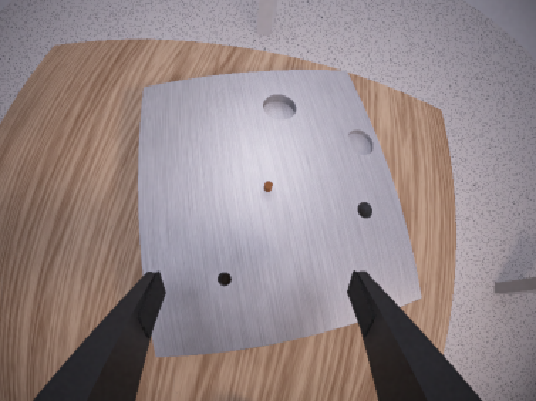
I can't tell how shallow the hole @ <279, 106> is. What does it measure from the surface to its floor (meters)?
0.01 m
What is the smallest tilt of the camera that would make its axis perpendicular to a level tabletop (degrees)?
19 deg
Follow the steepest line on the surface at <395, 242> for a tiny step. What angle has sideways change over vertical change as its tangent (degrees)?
90 deg
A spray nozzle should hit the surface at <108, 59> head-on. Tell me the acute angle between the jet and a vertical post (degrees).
0 deg
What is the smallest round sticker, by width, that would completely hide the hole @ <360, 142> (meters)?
0.02 m
